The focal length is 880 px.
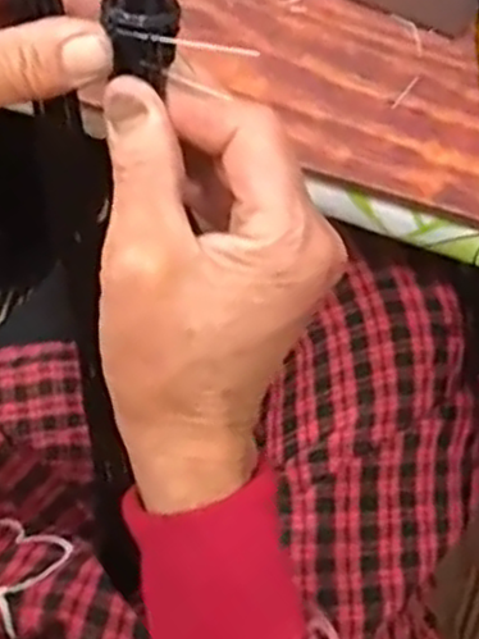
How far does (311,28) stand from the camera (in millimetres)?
434

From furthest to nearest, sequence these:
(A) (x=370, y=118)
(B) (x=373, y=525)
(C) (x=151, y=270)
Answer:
(B) (x=373, y=525) → (A) (x=370, y=118) → (C) (x=151, y=270)

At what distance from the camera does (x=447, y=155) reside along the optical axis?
416 mm

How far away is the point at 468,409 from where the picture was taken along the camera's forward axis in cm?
49.5

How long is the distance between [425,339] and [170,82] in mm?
263

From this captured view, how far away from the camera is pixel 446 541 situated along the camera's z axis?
1.588 ft

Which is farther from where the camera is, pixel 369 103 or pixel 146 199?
pixel 369 103

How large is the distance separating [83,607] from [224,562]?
155 mm

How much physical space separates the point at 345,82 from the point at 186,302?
0.680 ft

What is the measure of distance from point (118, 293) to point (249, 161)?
5.6 cm

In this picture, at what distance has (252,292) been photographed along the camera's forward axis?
27.0cm

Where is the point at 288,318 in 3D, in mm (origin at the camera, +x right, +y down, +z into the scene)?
(16, -1, 277)

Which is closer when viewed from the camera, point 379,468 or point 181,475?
point 181,475

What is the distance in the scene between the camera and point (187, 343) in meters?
0.27

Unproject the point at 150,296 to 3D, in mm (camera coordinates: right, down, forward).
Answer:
(-27, -7, 266)

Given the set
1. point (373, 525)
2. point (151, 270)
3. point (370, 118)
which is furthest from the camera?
point (373, 525)

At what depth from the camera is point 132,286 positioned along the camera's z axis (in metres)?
0.27

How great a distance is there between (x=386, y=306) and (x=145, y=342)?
0.26 meters

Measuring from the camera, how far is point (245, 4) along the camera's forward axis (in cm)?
43.6

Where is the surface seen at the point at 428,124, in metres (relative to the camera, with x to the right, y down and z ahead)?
(0.092, -0.095, 0.421)

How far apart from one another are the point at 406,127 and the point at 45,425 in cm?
28.6

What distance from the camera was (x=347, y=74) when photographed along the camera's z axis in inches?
16.88

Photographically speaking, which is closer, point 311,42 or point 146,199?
point 146,199
